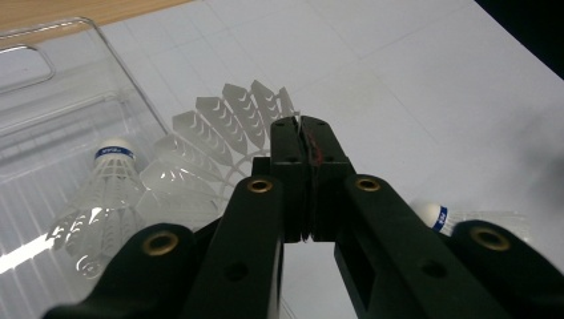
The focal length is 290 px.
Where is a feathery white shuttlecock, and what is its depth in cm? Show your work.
Pixel: (99, 222)
Opposite edges: (76, 263), (133, 163)
Span in pixels = sqrt((133 - 76)**2 + (263 - 163)**2) = 115 px
True span ~ 7.5 cm
Distance = focal length * true span / span in pixels = 290 * 7.5 / 115 = 18.9 cm
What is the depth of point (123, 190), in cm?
19.5
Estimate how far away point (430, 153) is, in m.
0.306
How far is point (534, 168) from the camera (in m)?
0.335
